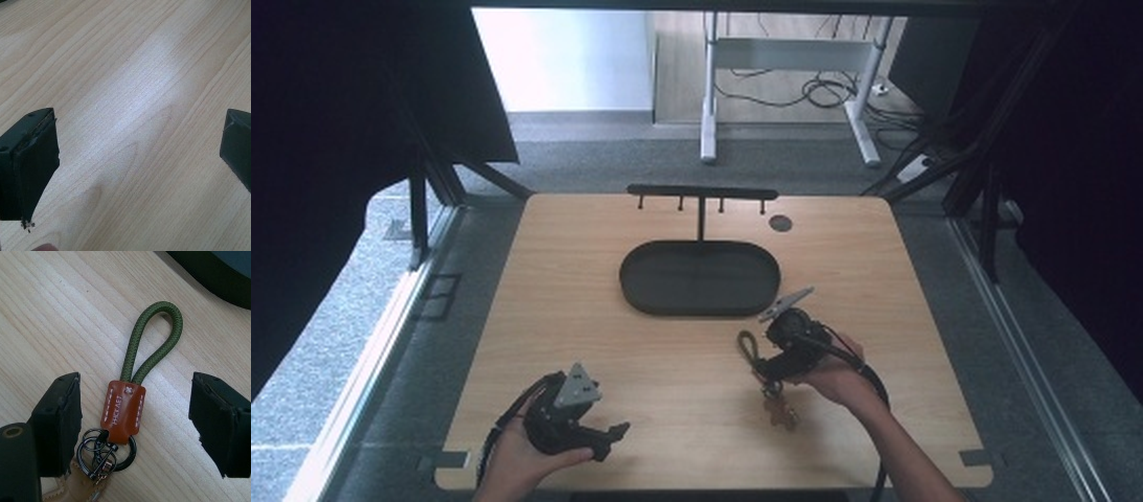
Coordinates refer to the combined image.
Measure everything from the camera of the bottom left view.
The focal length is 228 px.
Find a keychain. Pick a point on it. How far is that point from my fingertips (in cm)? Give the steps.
Where the fingertips would meet: pixel (134, 389), depth ≈ 11.2 cm
Keychain: pixel (125, 408), depth ≈ 14.5 cm
Forward = object depth - fingertip depth = 14.5 - 11.2 = 3.3 cm
Right of the fingertips ≈ -0.3 cm
Down from the fingertips ≈ 1.4 cm
Distance = √(forward² + right² + down²) = √(3.3² + (-0.3)² + 1.4²) = 3.6 cm
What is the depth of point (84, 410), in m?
0.16
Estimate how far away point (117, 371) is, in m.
0.16
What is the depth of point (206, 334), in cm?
16.8
